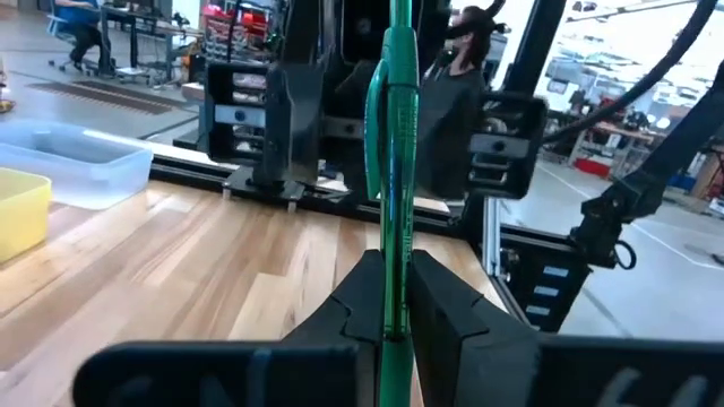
**Let me know the depth of the green pen at (394, 135). Answer in centimetres.**
Roughly 10.2 cm from the viewpoint.

**More than 100 cm between the camera and point (104, 141)? Reply YES or NO.**
NO

**Looking at this photo, what's the depth of point (180, 356)? Answer in centimetres.**
Roughly 3.4 cm from the viewpoint.

